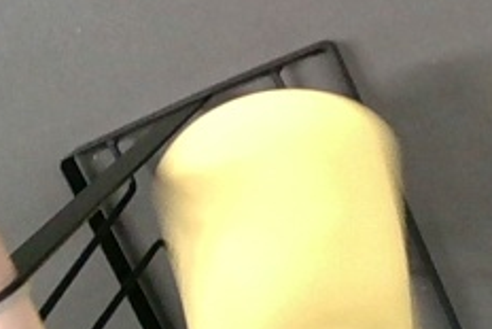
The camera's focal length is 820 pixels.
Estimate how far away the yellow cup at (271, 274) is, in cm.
22.7
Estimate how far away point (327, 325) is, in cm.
20.7
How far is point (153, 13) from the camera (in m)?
0.349
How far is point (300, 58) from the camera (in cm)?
34.5
